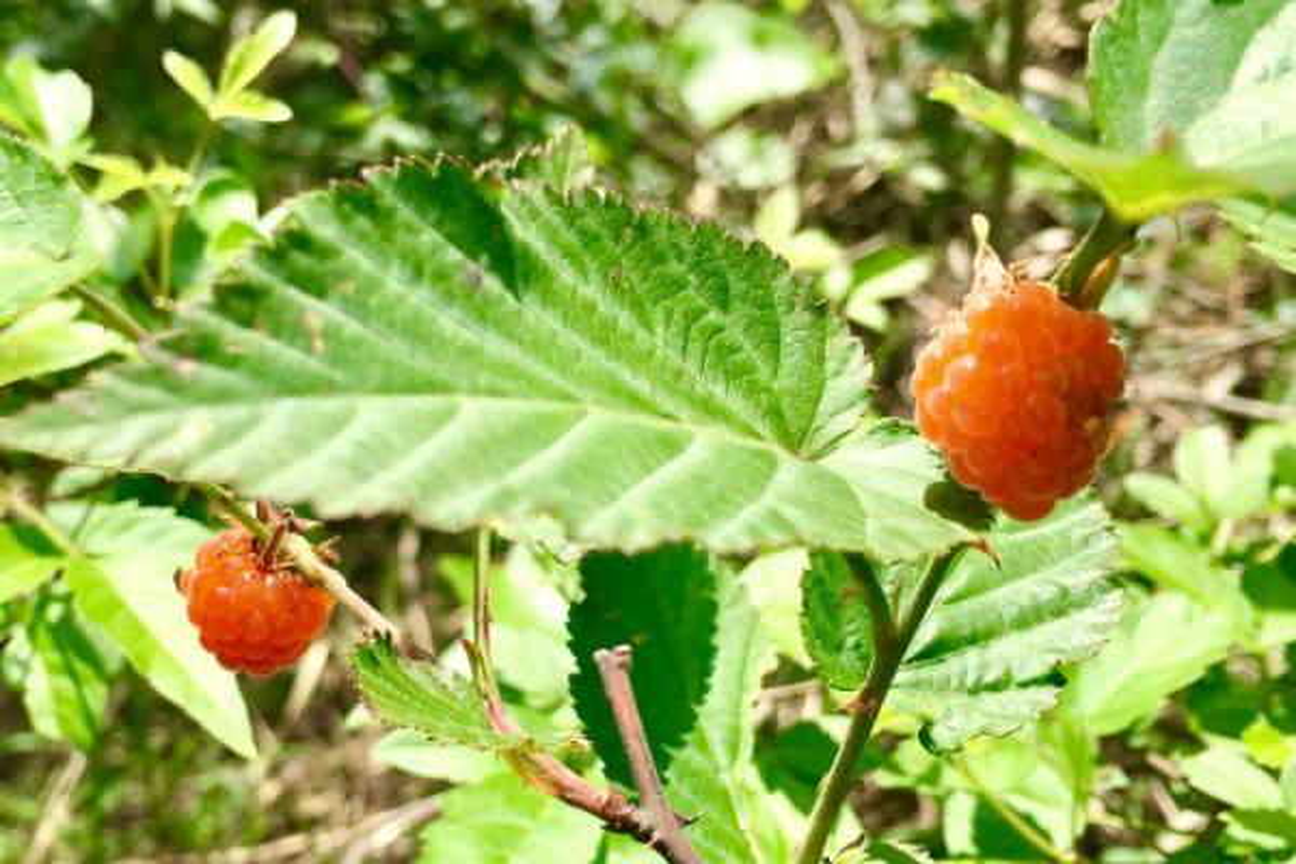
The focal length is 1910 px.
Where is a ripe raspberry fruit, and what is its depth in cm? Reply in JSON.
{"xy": [1020, 392], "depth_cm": 14.1}
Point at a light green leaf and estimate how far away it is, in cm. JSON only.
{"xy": [1094, 163], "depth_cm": 11.8}
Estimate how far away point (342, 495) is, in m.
0.13
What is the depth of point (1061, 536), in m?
0.18
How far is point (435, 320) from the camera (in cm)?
14.3
